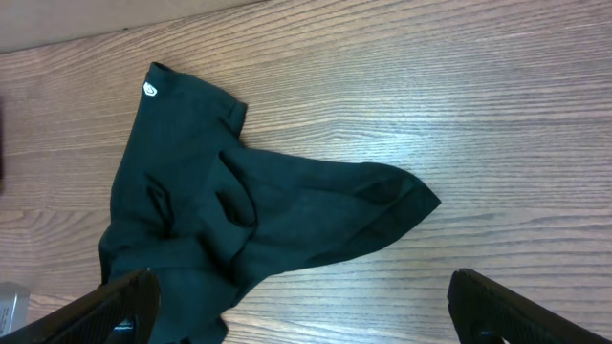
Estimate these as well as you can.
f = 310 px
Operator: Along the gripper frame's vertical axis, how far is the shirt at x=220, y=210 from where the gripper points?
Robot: 11.1 centimeters down
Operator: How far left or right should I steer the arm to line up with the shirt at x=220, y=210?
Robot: 9.3 centimeters left
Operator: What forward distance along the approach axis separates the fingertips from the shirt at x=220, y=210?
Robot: 22.0 centimeters
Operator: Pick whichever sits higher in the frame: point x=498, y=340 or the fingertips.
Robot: the fingertips
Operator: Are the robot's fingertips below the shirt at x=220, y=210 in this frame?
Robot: yes
